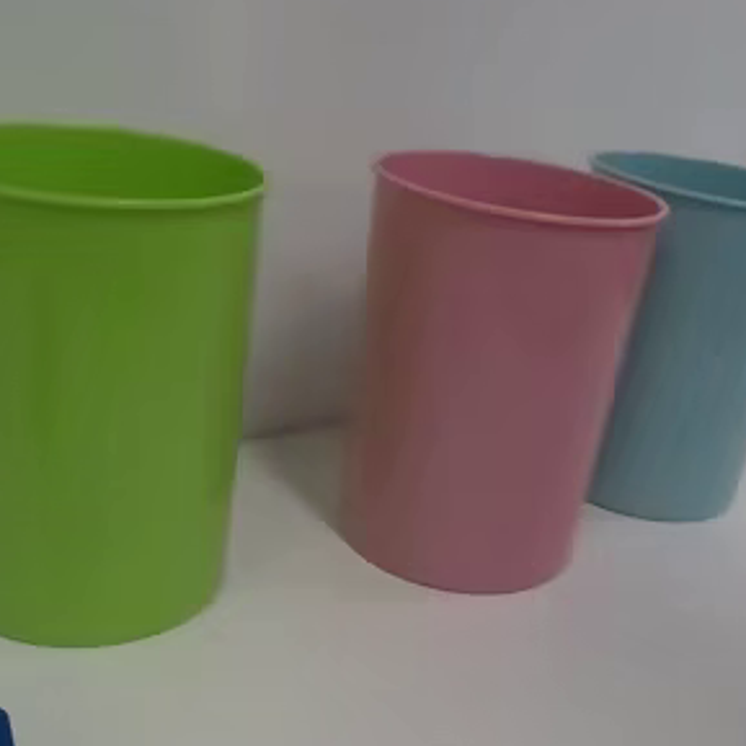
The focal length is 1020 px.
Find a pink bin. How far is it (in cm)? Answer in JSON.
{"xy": [483, 375], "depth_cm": 53.1}
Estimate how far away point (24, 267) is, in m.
0.410
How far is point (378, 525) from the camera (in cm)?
59.7
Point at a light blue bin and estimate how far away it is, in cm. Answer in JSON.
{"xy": [698, 349], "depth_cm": 64.4}
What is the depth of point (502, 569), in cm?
58.5
